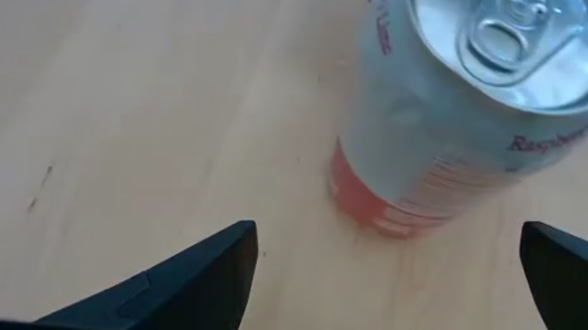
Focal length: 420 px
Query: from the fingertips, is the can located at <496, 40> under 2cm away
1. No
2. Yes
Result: 1.
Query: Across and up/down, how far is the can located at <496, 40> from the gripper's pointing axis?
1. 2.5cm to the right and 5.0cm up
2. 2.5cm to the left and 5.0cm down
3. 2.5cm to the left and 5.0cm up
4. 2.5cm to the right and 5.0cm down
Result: 1.
